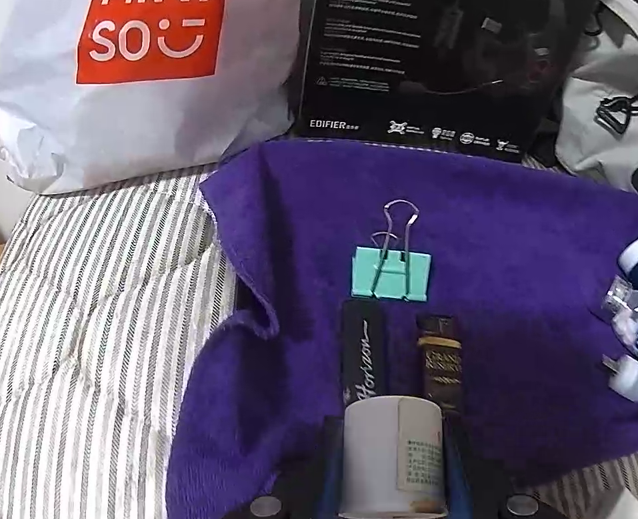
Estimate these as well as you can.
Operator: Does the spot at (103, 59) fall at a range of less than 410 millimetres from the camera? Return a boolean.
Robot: true
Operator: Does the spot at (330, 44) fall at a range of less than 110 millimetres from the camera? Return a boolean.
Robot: false
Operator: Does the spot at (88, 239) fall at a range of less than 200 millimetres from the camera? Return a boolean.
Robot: false
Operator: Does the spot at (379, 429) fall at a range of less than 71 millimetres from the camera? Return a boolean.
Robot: false
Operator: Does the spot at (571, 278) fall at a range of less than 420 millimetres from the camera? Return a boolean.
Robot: true
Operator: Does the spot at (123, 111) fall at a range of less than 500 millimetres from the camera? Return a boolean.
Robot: true
